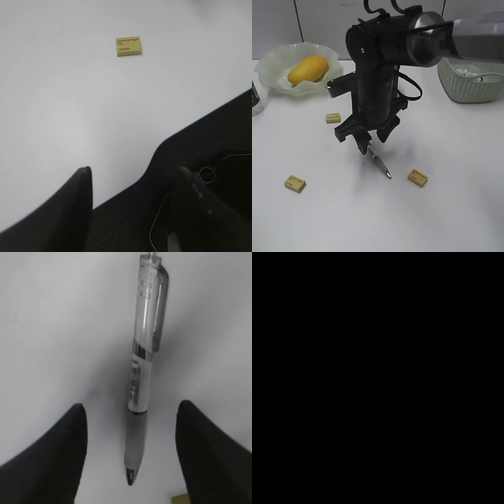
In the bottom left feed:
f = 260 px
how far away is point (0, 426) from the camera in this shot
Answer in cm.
16.4 centimetres
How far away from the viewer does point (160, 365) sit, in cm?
14.6 centimetres
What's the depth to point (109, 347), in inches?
5.6 inches
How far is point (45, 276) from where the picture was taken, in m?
0.131 metres
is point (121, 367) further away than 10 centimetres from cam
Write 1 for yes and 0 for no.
1
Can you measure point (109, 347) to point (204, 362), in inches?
2.1 inches
